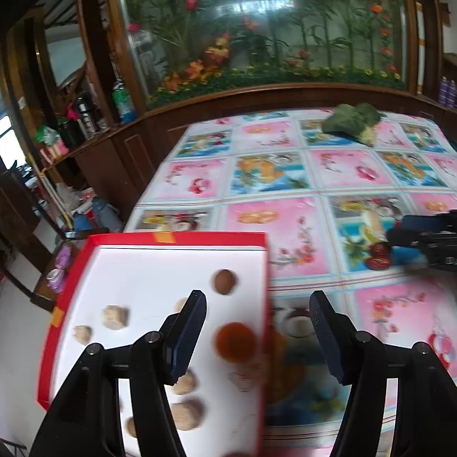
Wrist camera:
sensor-to-brown round fruit at [224, 280] distance (inches): 8.1
the brown round fruit at [224, 280] breadth (inches): 0.9
the red-rimmed white tray at [143, 273] ↔ the brown round fruit at [224, 280] distance (inches): 4.4
